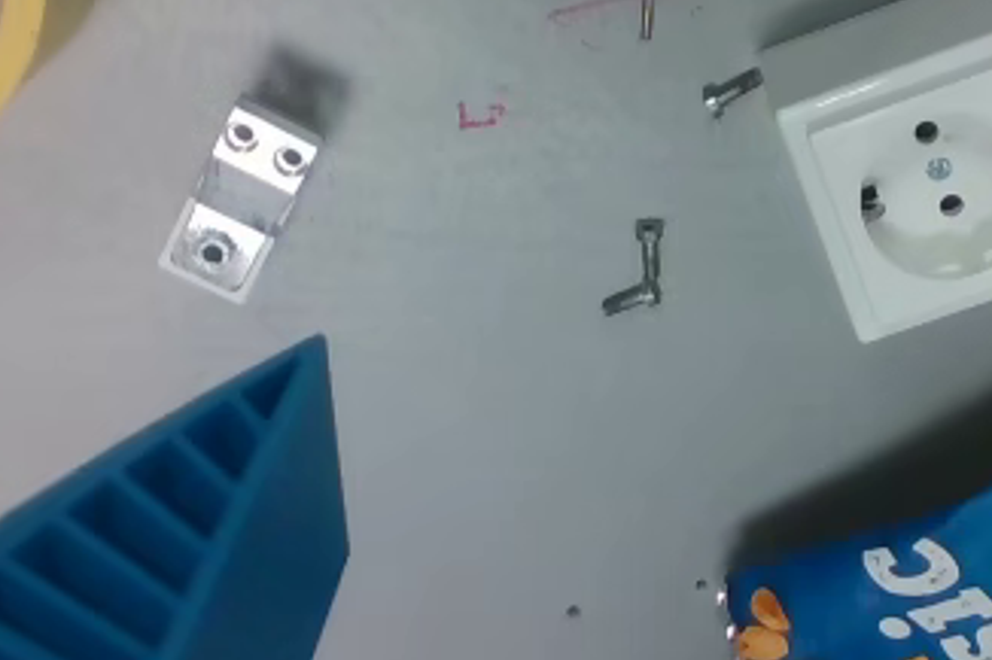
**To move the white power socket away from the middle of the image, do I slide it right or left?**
right

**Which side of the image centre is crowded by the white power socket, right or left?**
right

